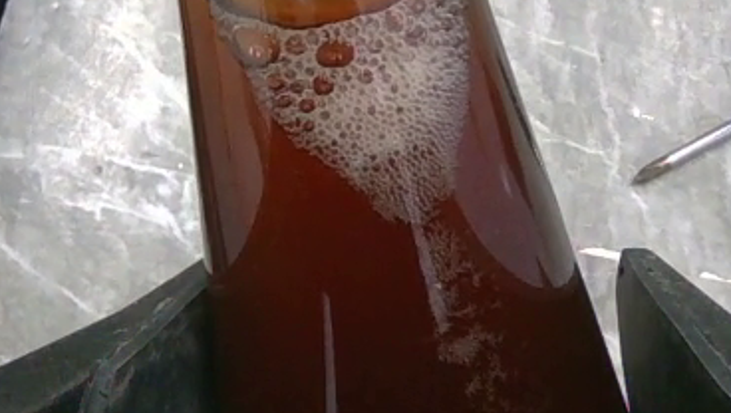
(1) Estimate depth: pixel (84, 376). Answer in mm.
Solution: 93 millimetres.
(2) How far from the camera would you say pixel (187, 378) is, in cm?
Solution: 11.5 centimetres.
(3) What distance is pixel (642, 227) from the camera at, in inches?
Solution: 10.8 inches.
